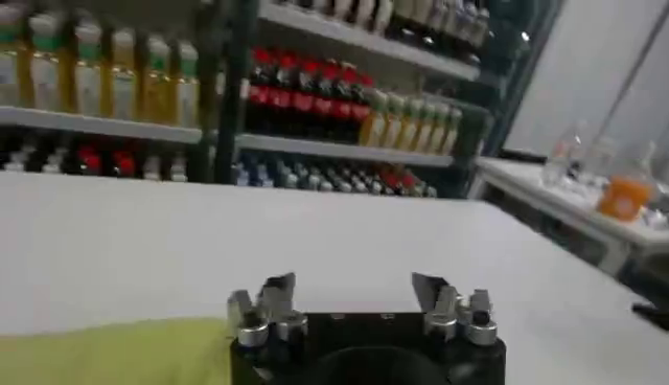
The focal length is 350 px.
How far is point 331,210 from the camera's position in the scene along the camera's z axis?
53.9cm

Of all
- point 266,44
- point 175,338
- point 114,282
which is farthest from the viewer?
point 266,44

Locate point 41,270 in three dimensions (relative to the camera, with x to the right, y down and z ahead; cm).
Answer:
(-24.6, 6.1, 28.6)

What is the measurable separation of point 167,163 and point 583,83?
111.90 inches

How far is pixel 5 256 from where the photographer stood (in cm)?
29.0

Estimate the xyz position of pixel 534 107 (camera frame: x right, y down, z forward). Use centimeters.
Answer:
(139.0, -62.6, 239.1)

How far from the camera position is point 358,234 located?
0.491 m

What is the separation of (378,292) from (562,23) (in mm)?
2588

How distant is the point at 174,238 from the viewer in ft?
1.222

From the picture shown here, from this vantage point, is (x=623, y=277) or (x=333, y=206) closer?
(x=333, y=206)

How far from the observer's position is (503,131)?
7.763 ft

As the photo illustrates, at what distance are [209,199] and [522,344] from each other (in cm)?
41.6

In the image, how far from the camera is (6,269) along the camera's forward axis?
278 millimetres

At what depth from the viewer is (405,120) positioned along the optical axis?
1.254m

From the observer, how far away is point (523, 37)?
3.918 ft

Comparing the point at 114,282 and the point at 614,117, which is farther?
the point at 614,117

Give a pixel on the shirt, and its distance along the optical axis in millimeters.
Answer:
[105, 355], 234 millimeters

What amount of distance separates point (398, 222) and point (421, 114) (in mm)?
827
